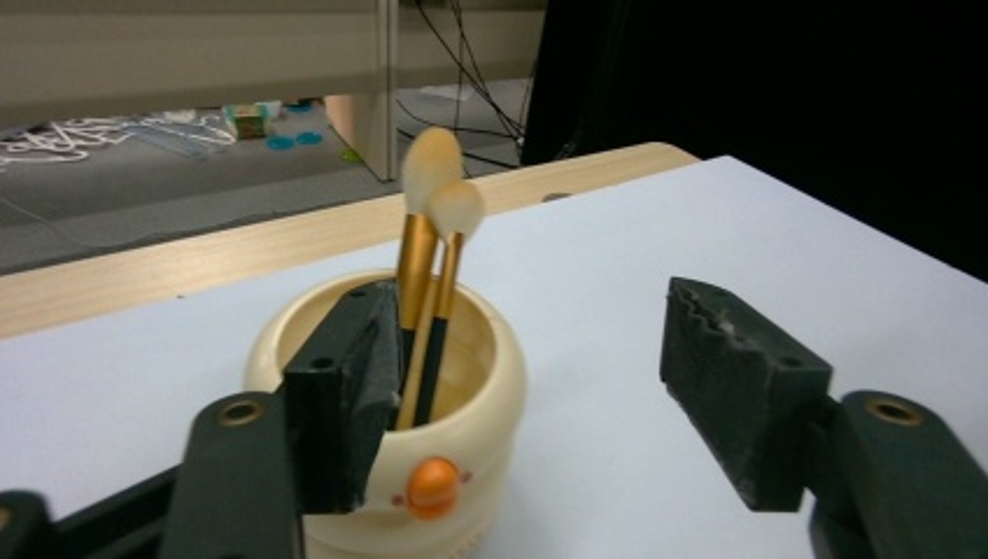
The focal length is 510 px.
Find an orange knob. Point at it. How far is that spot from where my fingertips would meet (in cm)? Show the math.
Where the fingertips would meet: pixel (537, 313), depth ≈ 11.4 cm
Orange knob: pixel (432, 483), depth ≈ 15.2 cm
Ahead = object depth - fingertip depth = 15.2 - 11.4 = 3.8 cm
Right of the fingertips ≈ -2.8 cm
Down from the fingertips ≈ 5.4 cm
Straight-line distance = √(ahead² + right² + down²) = √(3.8² + (-2.8)² + 5.4²) = 7.2 cm
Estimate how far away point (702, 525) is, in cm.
24.5
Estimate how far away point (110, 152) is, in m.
1.755
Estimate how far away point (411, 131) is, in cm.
209.1
